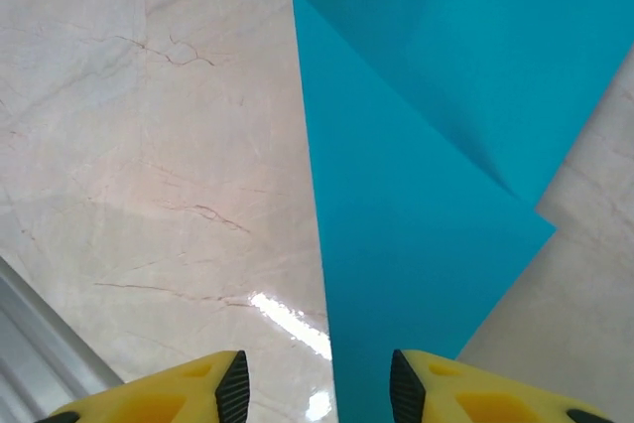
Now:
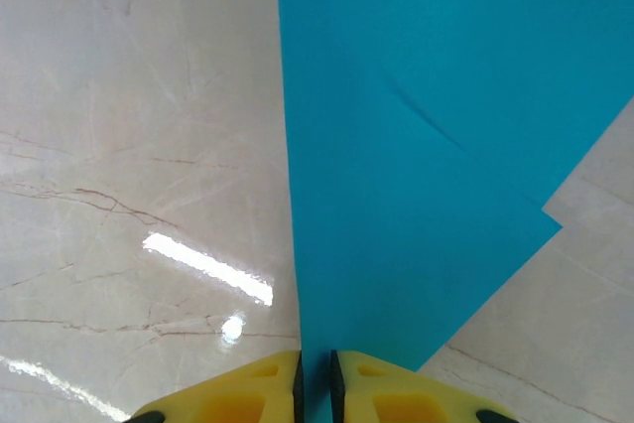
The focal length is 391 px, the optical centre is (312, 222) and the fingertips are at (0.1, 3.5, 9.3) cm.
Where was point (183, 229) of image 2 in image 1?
[251, 234]
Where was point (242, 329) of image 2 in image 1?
[279, 305]
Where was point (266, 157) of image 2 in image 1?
[307, 189]
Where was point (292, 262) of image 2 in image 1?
[319, 261]
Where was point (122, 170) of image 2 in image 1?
[223, 194]
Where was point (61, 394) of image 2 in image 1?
[162, 341]
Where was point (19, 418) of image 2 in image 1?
[134, 355]
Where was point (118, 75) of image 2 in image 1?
[230, 139]
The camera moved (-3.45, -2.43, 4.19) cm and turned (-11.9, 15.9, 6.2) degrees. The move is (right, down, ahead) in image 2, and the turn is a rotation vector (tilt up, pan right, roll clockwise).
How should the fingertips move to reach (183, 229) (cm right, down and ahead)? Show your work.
Match in image 1: (251, 234)
Lens distortion: small
Without the rotation = (251, 234) rotated by (11.9, -15.9, -6.2) degrees = (127, 163)
Shift in y = 163 − 229 = -66 px
Pixels from centre = 163 − 222 = -59 px
Depth = (focal length × move down − pixels from centre × move ahead) / shift = (391 × (-2.43) − (-59) × 4.19) / (-66) = (-950.13 − (-247.21)) / (-66) = -702.92 / (-66) = 10.7 cm
Right of the camera = (x − centre x) × depth / focal length = (183 − 312) × 10.7 / 391 = -3.5 cm
Down from the camera = (y − centre y) × depth / focal length = (229 − 222) × 10.7 / 391 = 0.2 cm
Offset = (right, down, depth) − fingertips = (-3.5, 0.2, 10.7) − (0.1, 3.5, 9.3) = (-3.6, -3.3, 1.4) cm
Is that point where the fingertips would close? no
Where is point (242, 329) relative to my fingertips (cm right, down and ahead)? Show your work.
Match in image 1: (279, 305)
Lens distortion: small
Without the rotation = (279, 305) rotated by (11.9, -15.9, -6.2) degrees = (171, 234)
Shift in y = 234 − 329 = -95 px
Pixels from centre = 234 − 222 = 12 px
Depth = (focal length × move down − pixels from centre × move ahead) / shift = (391 × (-2.43) − 12 × 4.19) / (-95) = (-950.13 − 50.28) / (-95) = -1000.41 / (-95) = 10.5 cm
Right of the camera = (x − centre x) × depth / focal length = (242 − 312) × 10.5 / 391 = -1.9 cm
Down from the camera = (y − centre y) × depth / focal length = (329 − 222) × 10.5 / 391 = 2.9 cm
Offset = (right, down, depth) − fingertips = (-1.9, 2.9, 10.5) − (0.1, 3.5, 9.3) = (-2.0, -0.6, 1.2) cm
Is that point where the fingertips would close? maybe
